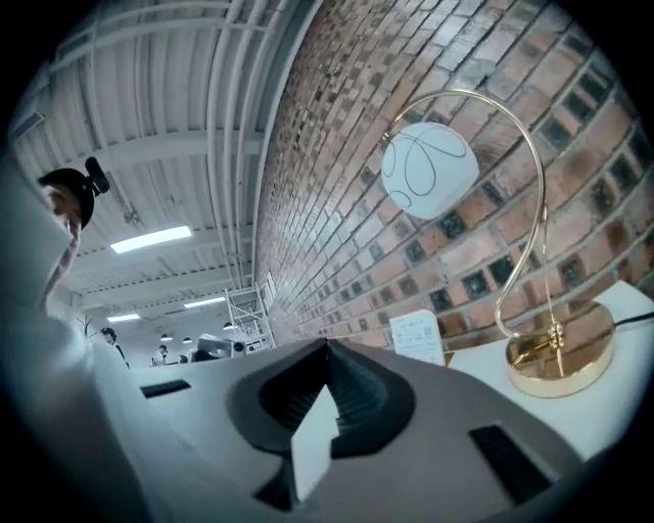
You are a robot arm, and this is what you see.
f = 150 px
Between point 274,314 and point 219,306, the one more in the foreground is point 274,314.
From the lens, point 194,231 is about 7.3 ft away.
The camera sees point 355,129 at a depth of 1.2 ft.
Of point 211,233 and point 405,160, the shallower in depth is point 405,160.
As the crow flies, point 258,193 to point 405,160 is 6.1 ft.
Looking through the camera, point 258,193 is about 5.4 ft away.
